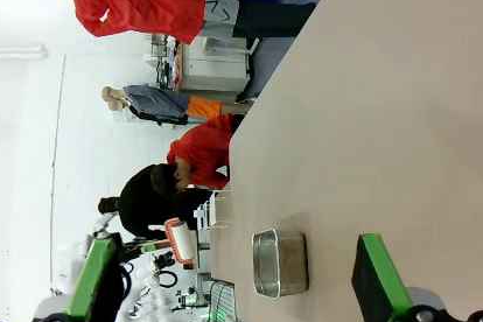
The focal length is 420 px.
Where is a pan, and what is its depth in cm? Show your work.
Location: (279, 261)
Endpoints: (278, 228), (282, 297)
Size in pixels = √((282 − 278)² + (297 − 228)²) = 69 px
True size ≈ 12.0 cm
Depth = focal length × true size ÷ size in pixels = 420 × 12.0 ÷ 69 = 73.0 cm
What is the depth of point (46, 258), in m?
4.24
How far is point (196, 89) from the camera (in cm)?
507.9
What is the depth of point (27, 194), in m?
4.40
